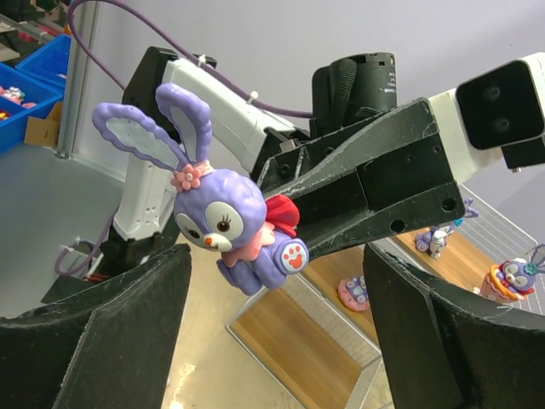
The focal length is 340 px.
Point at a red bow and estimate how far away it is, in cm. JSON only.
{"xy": [283, 212], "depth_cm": 13.2}
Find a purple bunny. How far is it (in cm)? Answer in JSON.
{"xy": [224, 215], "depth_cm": 11.1}
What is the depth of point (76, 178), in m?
0.79
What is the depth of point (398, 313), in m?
0.10
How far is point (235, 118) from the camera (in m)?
0.35
